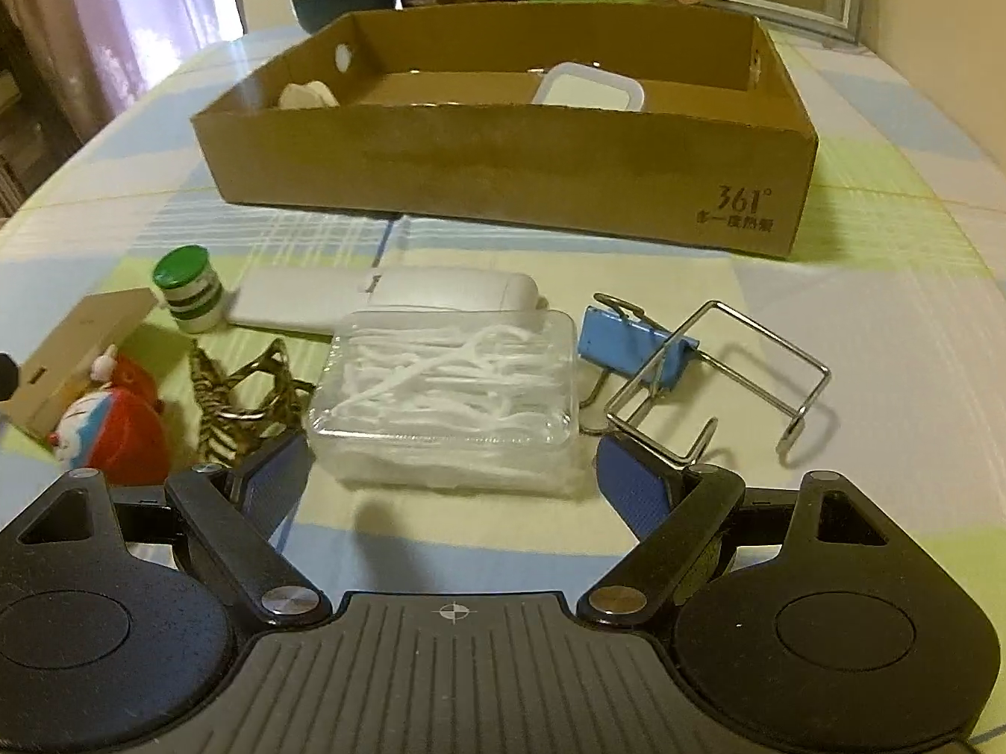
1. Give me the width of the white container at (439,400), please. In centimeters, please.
around 6.1 cm
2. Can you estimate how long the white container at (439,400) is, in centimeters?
around 8.6 cm
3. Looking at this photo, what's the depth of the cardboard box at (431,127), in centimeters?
around 25.0 cm
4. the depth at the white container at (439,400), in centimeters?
around 17.6 cm
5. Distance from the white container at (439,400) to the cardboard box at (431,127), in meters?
around 0.135 m
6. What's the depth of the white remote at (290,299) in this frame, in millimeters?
around 246 mm
